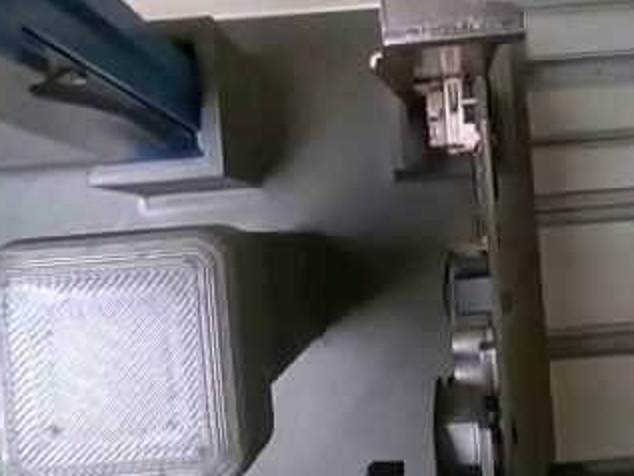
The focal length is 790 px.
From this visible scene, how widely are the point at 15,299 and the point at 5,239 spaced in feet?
0.508

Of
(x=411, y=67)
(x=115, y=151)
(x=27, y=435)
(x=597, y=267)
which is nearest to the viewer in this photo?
(x=27, y=435)

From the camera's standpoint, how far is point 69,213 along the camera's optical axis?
23.3 cm

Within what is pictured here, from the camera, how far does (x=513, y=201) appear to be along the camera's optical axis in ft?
0.718

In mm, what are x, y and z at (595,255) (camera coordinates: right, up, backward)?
(80, -5, -221)

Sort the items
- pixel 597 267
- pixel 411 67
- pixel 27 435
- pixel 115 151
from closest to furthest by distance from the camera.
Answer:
1. pixel 27 435
2. pixel 411 67
3. pixel 115 151
4. pixel 597 267

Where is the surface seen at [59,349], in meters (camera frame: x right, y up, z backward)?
(-0.028, -0.012, -0.090)

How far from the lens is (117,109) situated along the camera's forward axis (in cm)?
16.3

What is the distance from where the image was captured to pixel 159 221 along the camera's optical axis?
23.0 centimetres

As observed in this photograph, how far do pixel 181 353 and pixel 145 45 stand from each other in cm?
9.1

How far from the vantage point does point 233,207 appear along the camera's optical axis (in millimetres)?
227

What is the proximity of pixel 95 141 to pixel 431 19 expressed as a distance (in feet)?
0.354

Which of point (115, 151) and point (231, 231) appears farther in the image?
point (115, 151)

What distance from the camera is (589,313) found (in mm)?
221

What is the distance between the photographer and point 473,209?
0.721 feet

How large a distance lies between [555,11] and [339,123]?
0.232 ft

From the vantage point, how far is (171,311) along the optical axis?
8.9cm

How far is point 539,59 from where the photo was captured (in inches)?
8.77

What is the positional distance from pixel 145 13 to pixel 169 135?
0.066 m

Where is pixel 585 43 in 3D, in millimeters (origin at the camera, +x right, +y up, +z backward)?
(77, 56, -221)

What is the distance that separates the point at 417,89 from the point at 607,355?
115 millimetres

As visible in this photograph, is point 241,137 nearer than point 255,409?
No
